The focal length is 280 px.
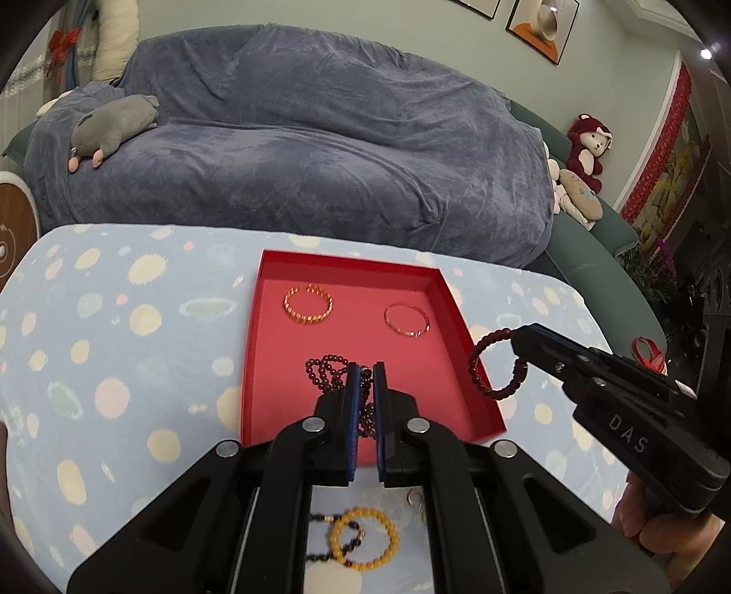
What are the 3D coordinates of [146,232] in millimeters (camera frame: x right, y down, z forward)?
(-359, -105, 348)

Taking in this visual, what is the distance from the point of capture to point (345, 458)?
0.215 ft

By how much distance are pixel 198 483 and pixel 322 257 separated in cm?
31.2

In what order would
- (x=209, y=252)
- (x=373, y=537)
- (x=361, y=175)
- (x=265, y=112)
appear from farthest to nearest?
(x=265, y=112) > (x=361, y=175) > (x=209, y=252) > (x=373, y=537)

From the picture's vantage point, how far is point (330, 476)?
6.2cm

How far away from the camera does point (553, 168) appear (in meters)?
1.403

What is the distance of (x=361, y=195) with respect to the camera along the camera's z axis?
82.0 centimetres

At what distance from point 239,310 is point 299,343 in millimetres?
85

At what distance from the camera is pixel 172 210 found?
680 millimetres

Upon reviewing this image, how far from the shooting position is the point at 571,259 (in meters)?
0.983

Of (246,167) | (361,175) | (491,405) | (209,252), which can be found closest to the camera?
(491,405)

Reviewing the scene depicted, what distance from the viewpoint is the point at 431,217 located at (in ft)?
2.972

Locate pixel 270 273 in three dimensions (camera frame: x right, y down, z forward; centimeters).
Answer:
(-12.3, -3.0, 34.6)

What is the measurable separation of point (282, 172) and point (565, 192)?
1.730 m

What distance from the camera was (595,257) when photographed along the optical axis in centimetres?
100.6

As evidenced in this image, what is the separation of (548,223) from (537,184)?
0.209m

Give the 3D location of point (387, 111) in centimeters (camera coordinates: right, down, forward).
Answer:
(9.0, -78.7, 101.0)

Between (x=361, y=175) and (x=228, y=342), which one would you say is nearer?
(x=228, y=342)

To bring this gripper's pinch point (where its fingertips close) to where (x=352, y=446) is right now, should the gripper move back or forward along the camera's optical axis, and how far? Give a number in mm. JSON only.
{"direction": "back", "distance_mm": 60}

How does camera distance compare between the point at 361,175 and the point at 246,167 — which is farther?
the point at 361,175

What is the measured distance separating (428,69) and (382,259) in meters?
1.301

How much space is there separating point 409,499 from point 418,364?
0.521 feet

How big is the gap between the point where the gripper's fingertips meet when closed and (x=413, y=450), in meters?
0.063

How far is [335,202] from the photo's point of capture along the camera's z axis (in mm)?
810

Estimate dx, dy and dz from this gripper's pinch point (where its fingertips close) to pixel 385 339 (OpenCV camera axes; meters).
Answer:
(0.024, 0.017, 0.209)

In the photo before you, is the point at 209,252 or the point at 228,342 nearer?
the point at 228,342

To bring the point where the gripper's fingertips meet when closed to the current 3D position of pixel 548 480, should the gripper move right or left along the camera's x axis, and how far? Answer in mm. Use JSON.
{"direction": "right", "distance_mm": 44}
